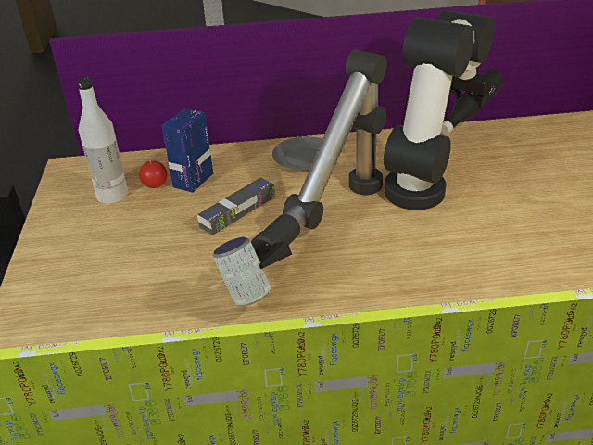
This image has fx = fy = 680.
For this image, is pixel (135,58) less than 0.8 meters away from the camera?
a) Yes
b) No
b
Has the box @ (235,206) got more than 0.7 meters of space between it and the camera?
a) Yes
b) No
a
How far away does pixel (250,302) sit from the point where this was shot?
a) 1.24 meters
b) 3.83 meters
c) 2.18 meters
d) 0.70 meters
a
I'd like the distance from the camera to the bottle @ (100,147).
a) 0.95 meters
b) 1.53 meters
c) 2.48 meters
b
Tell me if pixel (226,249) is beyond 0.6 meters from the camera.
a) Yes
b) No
a
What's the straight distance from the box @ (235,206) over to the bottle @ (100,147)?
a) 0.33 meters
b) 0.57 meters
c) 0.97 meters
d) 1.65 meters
a
